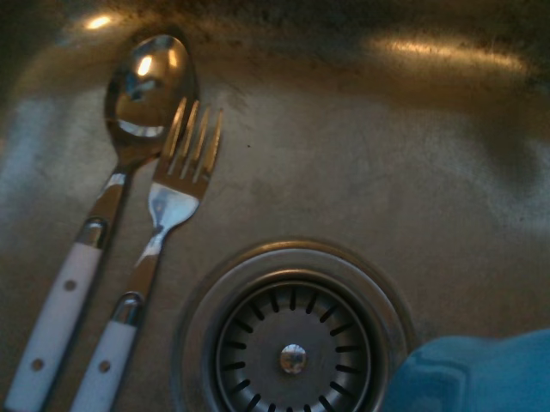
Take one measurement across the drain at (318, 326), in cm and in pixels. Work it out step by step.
Real size ≈ 11.9 cm
Edges: (179, 326), (411, 326)
Size in the image = 411 - 179 = 232 px
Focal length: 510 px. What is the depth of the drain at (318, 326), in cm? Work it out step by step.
Distance = focal length × real size / size in the image = 510 × 11.9 / 232 = 26.2 cm
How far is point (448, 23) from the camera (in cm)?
28.9
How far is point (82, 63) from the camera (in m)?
0.294
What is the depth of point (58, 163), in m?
0.279
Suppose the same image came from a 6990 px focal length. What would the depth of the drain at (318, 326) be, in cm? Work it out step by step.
Distance = focal length × real size / size in the image = 6990 × 11.9 / 232 = 358.5 cm
